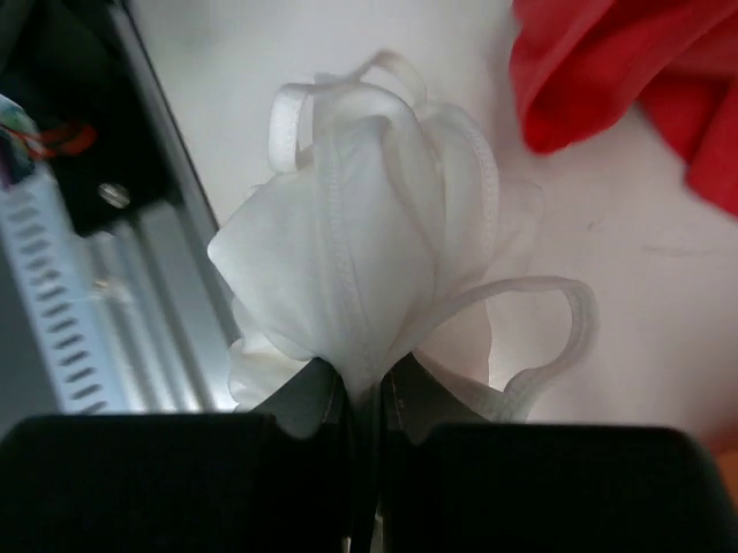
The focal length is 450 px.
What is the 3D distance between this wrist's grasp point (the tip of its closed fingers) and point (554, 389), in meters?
0.153

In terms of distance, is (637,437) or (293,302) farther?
(293,302)

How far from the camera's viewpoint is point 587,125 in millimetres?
197

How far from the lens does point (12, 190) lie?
28.8 centimetres

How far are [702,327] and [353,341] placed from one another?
0.793 ft

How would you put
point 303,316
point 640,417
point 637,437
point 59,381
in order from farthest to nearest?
point 59,381
point 640,417
point 303,316
point 637,437

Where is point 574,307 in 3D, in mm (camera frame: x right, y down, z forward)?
(117, 14, 256)

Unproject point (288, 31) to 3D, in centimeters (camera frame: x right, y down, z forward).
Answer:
(-5.3, -16.2, 28.9)

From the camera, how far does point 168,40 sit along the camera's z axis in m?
0.295

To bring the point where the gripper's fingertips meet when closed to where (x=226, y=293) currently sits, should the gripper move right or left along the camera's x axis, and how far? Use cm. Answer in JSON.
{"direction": "left", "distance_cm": 8.5}

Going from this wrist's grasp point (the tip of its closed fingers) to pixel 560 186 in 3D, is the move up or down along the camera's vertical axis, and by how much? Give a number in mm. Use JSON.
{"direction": "up", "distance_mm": 75}

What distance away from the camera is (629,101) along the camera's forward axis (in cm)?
18.0

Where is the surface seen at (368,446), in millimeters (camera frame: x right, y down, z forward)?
(0, 34, 94)

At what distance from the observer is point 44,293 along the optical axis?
0.278 meters

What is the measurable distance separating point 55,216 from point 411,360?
28.0 cm

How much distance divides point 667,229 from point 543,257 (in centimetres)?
7.3

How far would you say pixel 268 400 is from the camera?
0.085 metres

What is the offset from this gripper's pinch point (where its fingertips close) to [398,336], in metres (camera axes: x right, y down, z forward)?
(0.008, -0.004, -0.040)

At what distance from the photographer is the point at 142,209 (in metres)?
0.277

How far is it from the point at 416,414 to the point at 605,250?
0.228m

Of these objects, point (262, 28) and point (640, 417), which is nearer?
point (640, 417)

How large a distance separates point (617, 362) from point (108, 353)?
0.979ft

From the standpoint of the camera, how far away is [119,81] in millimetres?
284

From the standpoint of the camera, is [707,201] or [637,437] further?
[707,201]

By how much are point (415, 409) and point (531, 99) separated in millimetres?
166

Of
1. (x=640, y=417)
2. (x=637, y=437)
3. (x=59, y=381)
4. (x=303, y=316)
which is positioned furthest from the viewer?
(x=59, y=381)

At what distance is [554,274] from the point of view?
0.259 m
